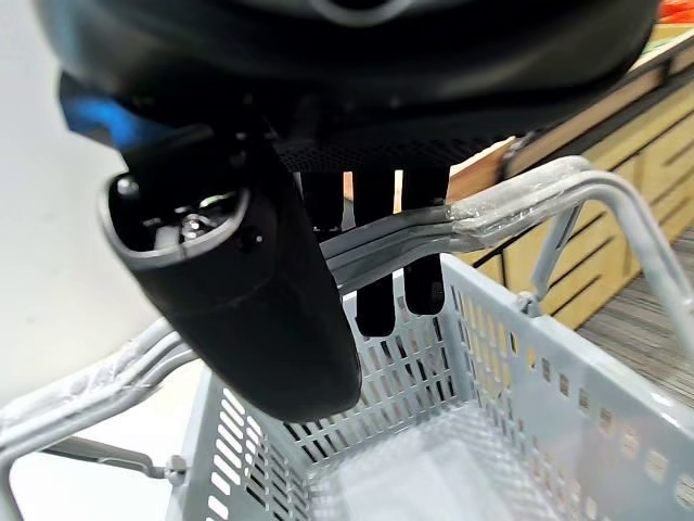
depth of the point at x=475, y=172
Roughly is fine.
49 centimetres.
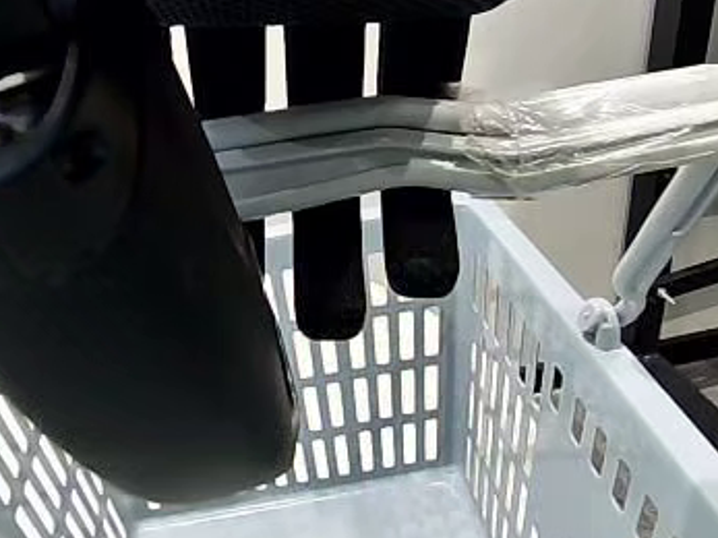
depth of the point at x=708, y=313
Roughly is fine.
95 centimetres.
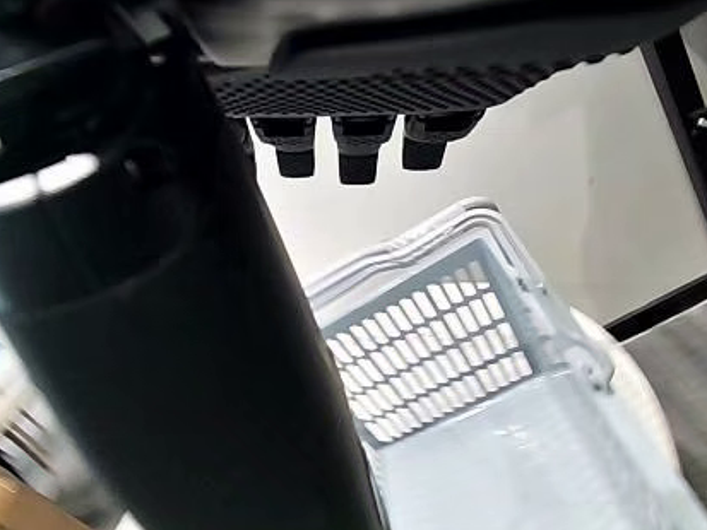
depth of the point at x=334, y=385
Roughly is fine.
7 centimetres.
